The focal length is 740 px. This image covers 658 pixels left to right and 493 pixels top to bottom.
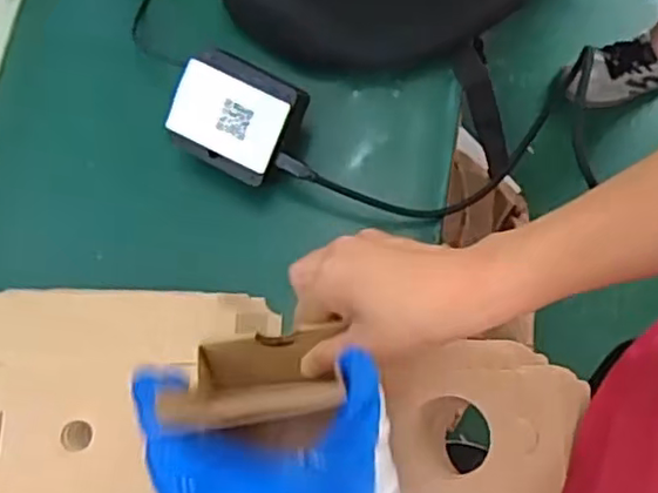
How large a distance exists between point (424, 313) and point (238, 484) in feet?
0.429

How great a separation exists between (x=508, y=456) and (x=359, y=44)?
318 millimetres

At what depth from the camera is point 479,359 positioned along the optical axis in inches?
19.23

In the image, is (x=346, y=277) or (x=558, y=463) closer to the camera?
(x=346, y=277)

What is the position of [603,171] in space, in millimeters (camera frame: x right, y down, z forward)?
(518, -140, 1382)

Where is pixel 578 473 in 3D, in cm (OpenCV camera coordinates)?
(15.3, 13.9, 44.0)

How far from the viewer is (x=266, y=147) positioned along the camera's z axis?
52.0cm

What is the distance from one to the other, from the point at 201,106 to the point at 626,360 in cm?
33.6

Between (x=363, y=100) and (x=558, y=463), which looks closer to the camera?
(x=558, y=463)

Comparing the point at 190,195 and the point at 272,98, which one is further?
the point at 190,195

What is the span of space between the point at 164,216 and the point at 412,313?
259mm

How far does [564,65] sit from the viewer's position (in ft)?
4.508

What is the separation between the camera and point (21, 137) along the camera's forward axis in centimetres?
59.0

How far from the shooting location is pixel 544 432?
0.470 m

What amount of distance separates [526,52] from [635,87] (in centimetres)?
20.7

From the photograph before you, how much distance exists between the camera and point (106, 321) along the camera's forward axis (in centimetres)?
50.5

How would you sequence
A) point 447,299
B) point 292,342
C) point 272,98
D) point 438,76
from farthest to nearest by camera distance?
point 438,76 → point 272,98 → point 292,342 → point 447,299

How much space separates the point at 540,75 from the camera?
4.556ft

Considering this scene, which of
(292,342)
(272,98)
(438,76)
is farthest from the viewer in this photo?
(438,76)

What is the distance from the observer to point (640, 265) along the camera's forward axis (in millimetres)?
361

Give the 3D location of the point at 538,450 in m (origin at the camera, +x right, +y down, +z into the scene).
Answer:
(0.136, 0.131, 0.465)

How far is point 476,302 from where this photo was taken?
15.08 inches

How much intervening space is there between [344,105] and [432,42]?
8.1 centimetres
